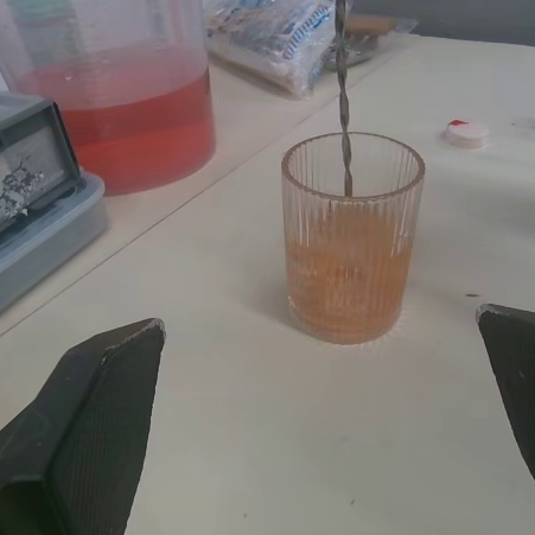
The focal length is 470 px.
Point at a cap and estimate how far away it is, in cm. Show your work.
Pixel: (465, 133)
Opposite edges: (444, 132), (487, 136)
Apparent size = √((487 − 444)² + (136 − 132)²) = 43 px
Physical size ≈ 3.8 cm
Distance = focal length × physical size ÷ apparent size = 470 × 3.8 ÷ 43 = 41.5 cm
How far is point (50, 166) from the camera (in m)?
0.320
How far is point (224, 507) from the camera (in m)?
0.193
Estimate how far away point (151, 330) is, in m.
0.091
